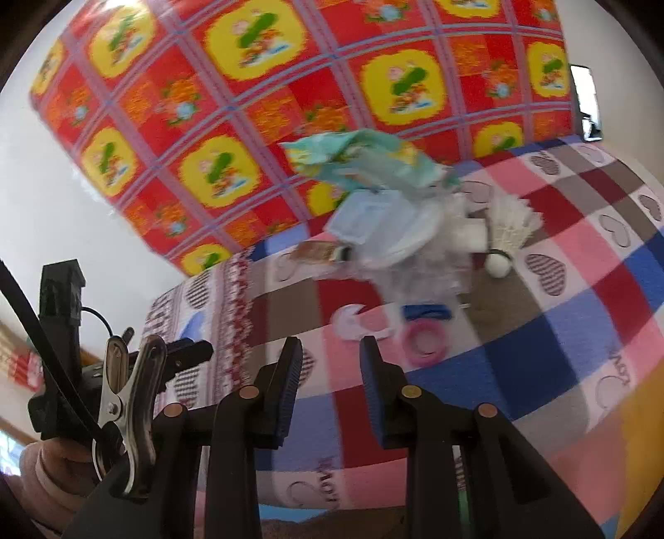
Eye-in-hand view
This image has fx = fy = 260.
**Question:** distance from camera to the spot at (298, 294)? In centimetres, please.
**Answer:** Depth: 33.5 cm.

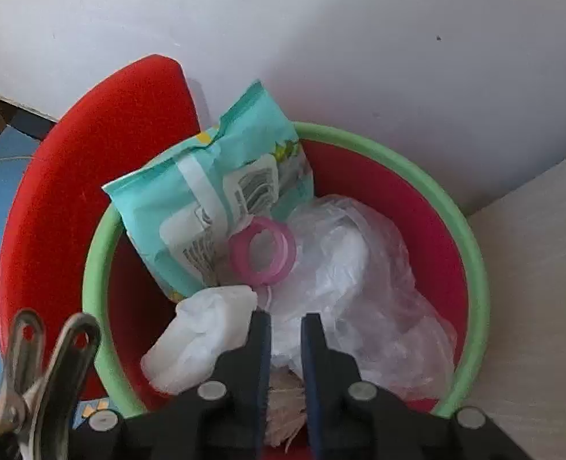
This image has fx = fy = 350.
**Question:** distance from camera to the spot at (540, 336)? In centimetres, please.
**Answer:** Depth: 21.2 cm.

